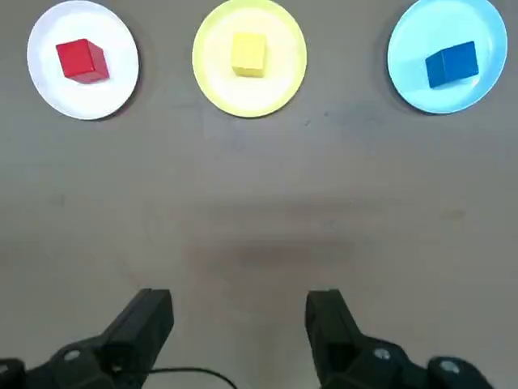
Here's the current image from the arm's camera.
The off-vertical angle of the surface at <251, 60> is 84 degrees.
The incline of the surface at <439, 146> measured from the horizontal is 0 degrees.
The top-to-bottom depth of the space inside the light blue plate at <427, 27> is 1.4 cm.
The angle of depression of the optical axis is 81 degrees.
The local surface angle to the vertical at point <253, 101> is 87 degrees.
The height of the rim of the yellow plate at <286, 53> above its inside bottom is 1.2 cm.
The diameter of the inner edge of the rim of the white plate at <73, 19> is 16.8 cm.
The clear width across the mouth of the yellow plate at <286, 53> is 17.3 cm.
